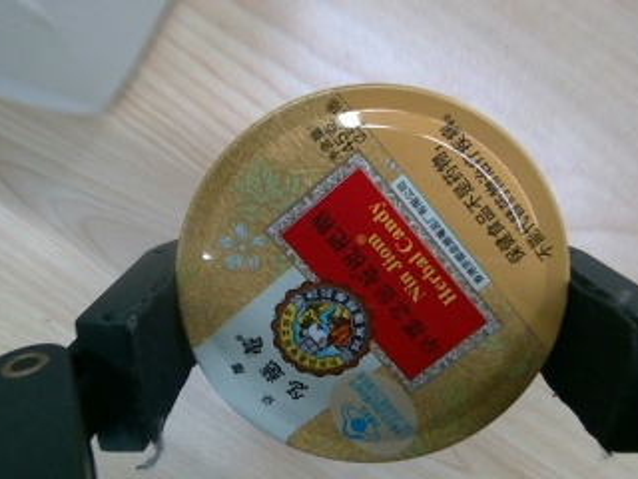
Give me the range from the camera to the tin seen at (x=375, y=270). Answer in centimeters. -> ~6.9 cm
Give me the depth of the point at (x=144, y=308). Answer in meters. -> ~0.066 m
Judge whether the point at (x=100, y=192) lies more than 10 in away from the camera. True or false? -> false
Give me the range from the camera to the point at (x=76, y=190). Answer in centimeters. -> ~18.2 cm
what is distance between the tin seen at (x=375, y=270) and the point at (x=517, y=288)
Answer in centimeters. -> ~2.3 cm
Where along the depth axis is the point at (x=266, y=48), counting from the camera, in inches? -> ~6.8 in
